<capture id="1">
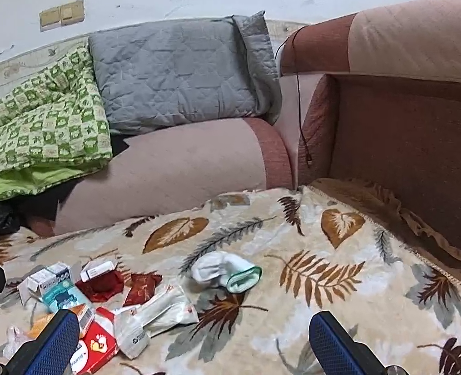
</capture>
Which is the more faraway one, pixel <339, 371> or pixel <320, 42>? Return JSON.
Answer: {"answer": "pixel <320, 42>"}
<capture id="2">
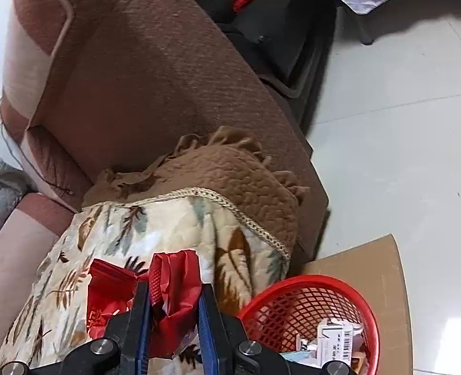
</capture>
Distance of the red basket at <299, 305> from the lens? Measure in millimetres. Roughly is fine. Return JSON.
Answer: {"answer_mm": 370}
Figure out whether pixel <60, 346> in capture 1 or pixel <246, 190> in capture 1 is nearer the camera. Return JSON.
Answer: {"answer": "pixel <60, 346> in capture 1"}
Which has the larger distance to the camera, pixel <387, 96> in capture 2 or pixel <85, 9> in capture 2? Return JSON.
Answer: {"answer": "pixel <387, 96> in capture 2"}
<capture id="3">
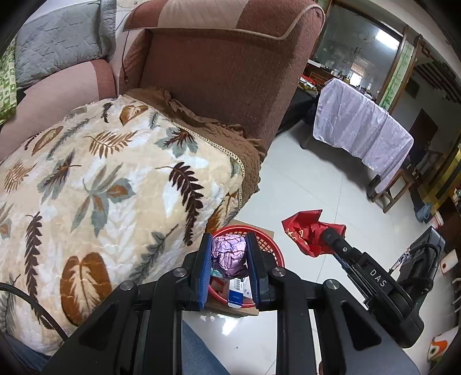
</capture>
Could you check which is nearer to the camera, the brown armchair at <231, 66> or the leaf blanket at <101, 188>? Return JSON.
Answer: {"answer": "leaf blanket"}
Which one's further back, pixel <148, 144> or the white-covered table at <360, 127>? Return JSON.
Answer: {"answer": "white-covered table at <360, 127>"}
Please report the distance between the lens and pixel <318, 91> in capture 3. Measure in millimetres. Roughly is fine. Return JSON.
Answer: {"answer_mm": 1726}
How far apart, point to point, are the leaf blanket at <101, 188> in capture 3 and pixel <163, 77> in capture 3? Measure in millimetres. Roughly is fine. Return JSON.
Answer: {"answer_mm": 587}
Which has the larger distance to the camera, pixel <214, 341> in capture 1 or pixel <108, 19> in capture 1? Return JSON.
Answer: {"answer": "pixel <108, 19> in capture 1"}
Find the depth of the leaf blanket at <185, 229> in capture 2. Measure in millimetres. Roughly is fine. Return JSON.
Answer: {"answer_mm": 395}
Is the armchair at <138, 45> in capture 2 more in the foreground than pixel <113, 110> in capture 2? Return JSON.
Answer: {"answer": true}
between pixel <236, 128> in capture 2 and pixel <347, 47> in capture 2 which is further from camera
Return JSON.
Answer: {"answer": "pixel <347, 47> in capture 2"}
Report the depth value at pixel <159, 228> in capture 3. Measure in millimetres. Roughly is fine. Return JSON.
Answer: {"answer_mm": 294}
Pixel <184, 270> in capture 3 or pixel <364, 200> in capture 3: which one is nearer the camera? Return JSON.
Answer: {"answer": "pixel <184, 270> in capture 3"}
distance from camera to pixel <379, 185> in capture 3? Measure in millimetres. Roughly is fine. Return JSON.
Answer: {"answer_mm": 1189}
